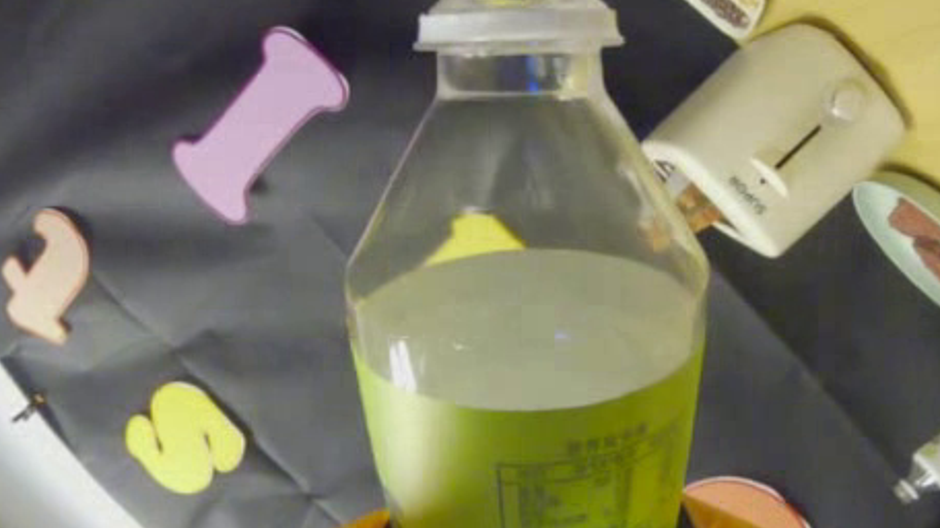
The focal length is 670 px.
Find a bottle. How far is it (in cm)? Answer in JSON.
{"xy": [526, 267], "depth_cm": 9.5}
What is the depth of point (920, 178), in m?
0.653
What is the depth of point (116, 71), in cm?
82.5
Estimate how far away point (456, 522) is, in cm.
10.1
